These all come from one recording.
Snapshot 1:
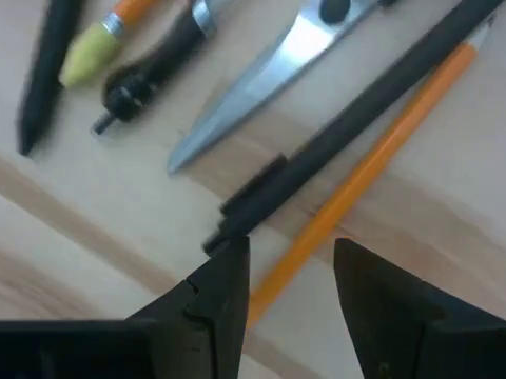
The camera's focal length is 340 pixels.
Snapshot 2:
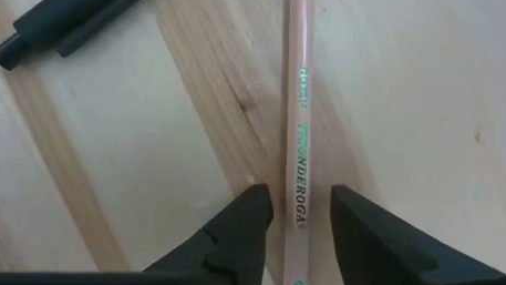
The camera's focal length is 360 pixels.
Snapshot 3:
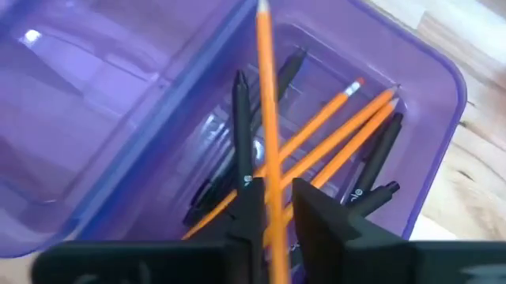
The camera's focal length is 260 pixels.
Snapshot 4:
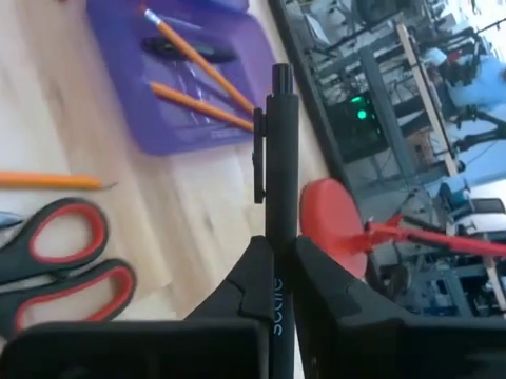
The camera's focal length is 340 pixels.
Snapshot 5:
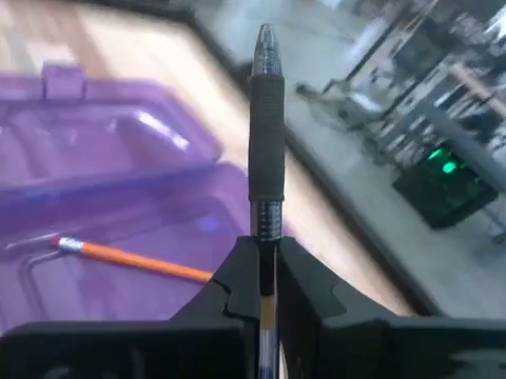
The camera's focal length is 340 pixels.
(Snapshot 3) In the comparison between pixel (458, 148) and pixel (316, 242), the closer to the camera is pixel (316, 242).
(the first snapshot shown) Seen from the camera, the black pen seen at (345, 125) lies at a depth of 11.7 cm.
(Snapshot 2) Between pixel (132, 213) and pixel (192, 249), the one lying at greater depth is pixel (132, 213).
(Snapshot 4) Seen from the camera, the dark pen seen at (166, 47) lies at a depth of 29.8 cm.
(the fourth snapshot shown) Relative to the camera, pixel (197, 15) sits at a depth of 33.6 cm.
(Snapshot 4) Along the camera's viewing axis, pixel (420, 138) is 297.9 cm out.
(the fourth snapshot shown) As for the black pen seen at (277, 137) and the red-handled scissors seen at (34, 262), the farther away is the red-handled scissors.
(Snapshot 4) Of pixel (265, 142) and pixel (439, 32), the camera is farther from pixel (439, 32).
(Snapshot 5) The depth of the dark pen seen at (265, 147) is 10.3 cm.
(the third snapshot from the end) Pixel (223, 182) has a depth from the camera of 15.2 cm.
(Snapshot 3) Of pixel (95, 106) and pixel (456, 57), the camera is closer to pixel (95, 106).
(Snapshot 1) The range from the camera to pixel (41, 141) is 13.1 cm.
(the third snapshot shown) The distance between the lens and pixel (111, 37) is 16.5 cm.
